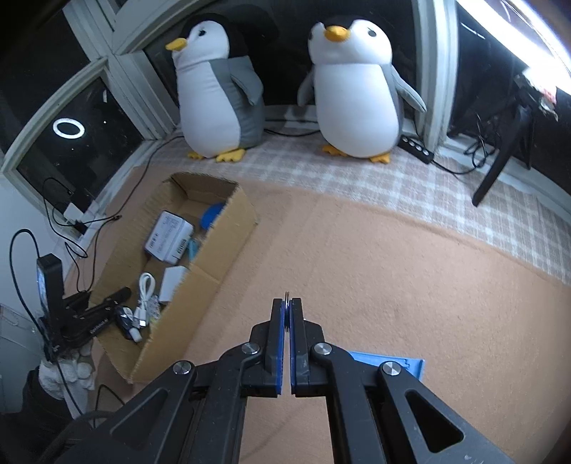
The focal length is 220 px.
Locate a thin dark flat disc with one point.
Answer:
(287, 295)

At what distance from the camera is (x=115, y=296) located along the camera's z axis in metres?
0.25

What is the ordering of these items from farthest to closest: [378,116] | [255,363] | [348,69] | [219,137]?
[219,137], [378,116], [348,69], [255,363]

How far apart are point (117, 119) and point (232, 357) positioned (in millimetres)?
766

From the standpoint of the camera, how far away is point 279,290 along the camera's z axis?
235 mm

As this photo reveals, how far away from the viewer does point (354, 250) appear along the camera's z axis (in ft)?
0.77

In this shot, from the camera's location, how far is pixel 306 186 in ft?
0.98

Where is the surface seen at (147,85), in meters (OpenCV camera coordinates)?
(-0.402, -0.467, 0.407)

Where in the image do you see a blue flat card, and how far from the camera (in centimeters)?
[413,366], 15.9 centimeters

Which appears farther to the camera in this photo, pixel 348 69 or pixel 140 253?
pixel 140 253

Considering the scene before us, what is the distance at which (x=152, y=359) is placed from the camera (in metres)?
0.17

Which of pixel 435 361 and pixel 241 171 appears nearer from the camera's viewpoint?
pixel 435 361

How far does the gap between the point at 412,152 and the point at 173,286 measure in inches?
15.30

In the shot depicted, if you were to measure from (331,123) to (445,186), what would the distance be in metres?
0.18

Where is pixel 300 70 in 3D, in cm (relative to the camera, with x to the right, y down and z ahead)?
(2.5, -32.8, 31.0)

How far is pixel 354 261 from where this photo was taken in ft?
0.75

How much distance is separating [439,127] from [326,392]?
0.36m

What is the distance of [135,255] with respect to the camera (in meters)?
0.29

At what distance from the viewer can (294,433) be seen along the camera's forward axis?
6.18 inches
